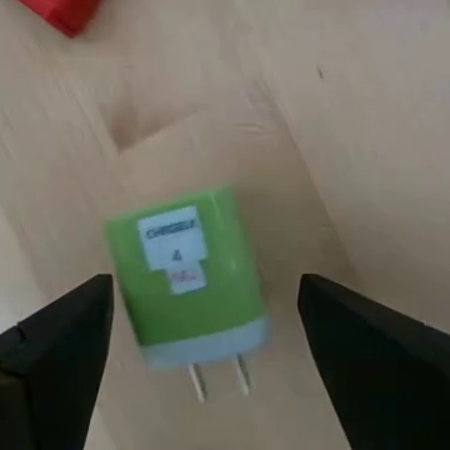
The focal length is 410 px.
Find: distance between gripper tips and the green charger at pixel [185, 278]. Reply in plain English.
=> The gap between the jaw tips and the green charger at pixel [185, 278] is about 16 millimeters.
